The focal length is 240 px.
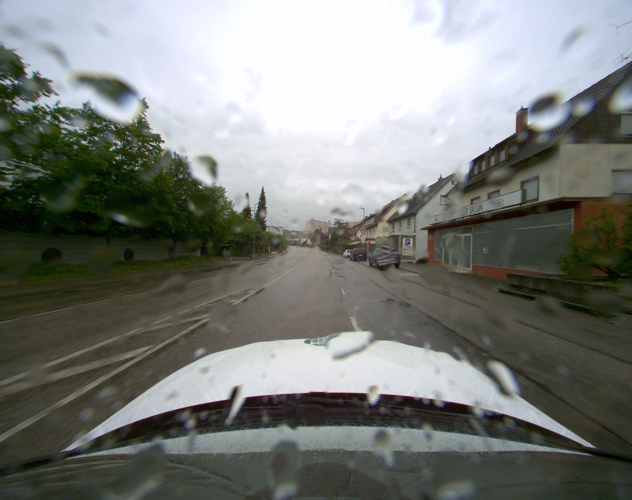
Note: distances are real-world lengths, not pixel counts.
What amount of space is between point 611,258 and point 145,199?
21.0m

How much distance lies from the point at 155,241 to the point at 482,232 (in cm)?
2520

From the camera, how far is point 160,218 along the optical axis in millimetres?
16240

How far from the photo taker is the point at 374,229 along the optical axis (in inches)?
1865

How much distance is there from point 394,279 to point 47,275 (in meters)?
16.1

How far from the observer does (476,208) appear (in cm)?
1309

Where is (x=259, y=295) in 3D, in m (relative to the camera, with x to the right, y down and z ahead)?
(-2.10, 1.59, 8.09)

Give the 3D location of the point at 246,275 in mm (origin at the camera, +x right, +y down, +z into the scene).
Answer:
(-4443, 1609, 14211)

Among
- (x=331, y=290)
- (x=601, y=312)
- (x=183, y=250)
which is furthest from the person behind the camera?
(x=183, y=250)

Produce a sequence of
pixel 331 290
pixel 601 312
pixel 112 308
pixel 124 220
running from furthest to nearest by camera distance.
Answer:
pixel 124 220 > pixel 331 290 > pixel 112 308 > pixel 601 312

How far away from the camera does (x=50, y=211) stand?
434 inches

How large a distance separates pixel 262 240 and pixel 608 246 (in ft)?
137

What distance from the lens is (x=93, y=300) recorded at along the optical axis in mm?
7339

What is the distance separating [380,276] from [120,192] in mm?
16590

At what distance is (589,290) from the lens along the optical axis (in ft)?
18.4

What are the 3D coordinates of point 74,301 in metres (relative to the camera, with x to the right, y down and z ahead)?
(-7.36, 1.57, 7.07)

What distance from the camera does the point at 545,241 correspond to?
378 inches

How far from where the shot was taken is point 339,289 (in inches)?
362

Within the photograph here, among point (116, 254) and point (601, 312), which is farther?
point (116, 254)

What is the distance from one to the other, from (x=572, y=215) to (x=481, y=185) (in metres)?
9.31

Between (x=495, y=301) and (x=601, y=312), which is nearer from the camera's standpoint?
(x=601, y=312)

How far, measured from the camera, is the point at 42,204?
10.8 meters
